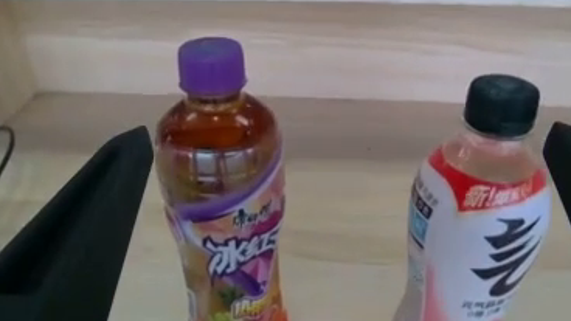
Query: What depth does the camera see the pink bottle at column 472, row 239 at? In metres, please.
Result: 0.228 m.
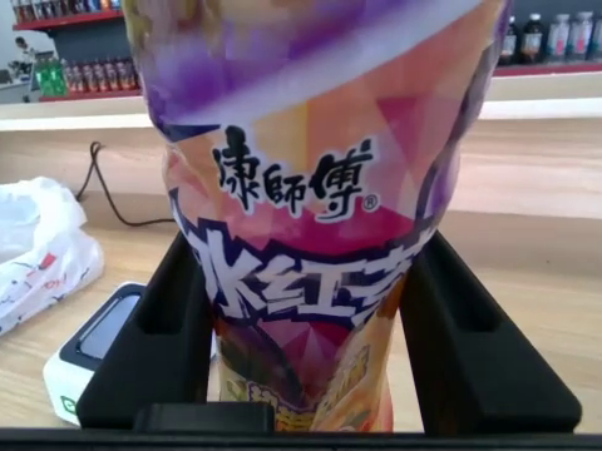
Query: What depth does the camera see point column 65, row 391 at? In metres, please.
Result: 0.295 m.
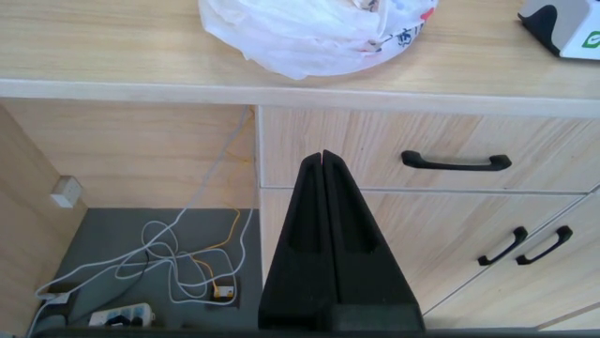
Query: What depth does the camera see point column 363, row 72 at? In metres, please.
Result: 0.296 m.
